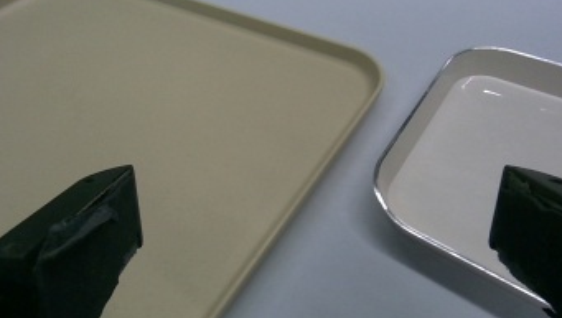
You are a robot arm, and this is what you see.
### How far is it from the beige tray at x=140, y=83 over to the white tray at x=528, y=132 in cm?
25 cm

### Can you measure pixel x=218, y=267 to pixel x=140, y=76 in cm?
17 cm

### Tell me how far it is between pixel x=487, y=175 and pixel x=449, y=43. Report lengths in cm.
12 cm

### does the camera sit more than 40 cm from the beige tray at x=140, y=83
no

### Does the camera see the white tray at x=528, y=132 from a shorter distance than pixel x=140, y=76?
yes

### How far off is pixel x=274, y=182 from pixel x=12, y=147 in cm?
18 cm

